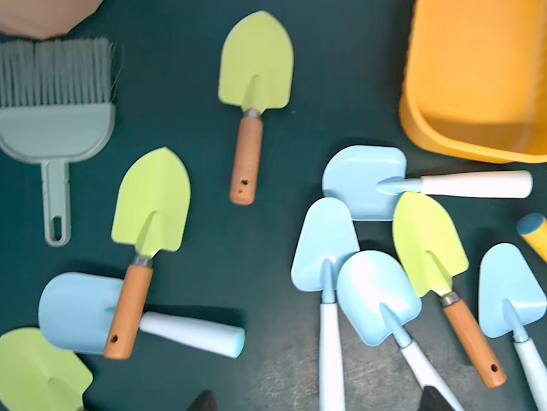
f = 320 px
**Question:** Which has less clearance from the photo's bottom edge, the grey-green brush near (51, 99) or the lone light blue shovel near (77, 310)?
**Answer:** The lone light blue shovel.

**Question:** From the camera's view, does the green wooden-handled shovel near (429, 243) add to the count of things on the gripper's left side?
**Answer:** No.

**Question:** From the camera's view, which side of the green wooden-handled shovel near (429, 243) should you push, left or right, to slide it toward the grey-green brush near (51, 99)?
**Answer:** Right.

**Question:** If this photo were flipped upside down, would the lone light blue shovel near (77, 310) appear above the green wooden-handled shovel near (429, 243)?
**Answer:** Yes.

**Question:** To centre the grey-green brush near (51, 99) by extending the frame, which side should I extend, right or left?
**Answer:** Left.

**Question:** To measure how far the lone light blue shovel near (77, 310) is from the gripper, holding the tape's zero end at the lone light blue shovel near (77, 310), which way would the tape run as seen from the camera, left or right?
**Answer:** Right.

